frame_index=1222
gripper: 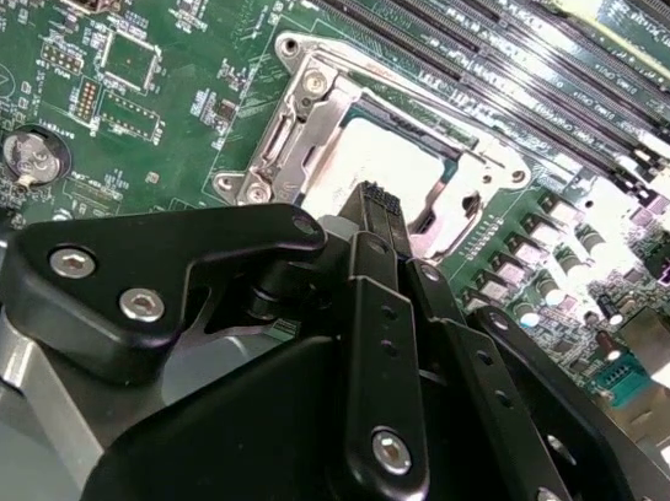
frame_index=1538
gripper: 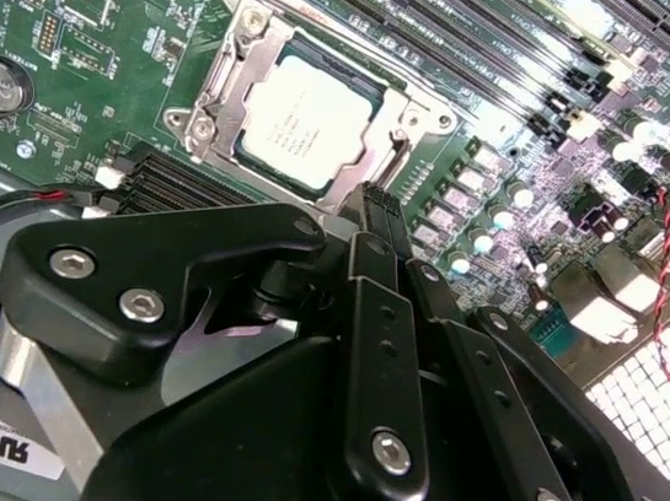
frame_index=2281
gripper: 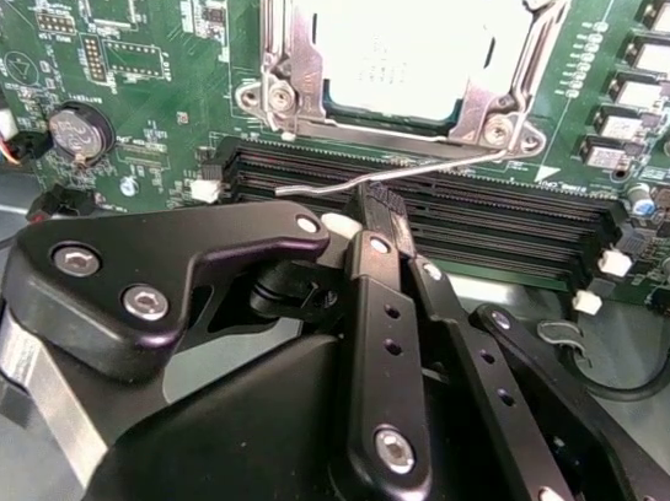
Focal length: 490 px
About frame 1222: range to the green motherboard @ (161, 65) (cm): 16.2
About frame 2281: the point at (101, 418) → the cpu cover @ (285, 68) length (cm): 11.9
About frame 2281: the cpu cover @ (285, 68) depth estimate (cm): 15.1
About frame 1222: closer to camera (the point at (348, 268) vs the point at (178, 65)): point at (348, 268)
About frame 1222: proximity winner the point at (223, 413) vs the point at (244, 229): point at (223, 413)
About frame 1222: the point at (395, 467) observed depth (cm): 6.3
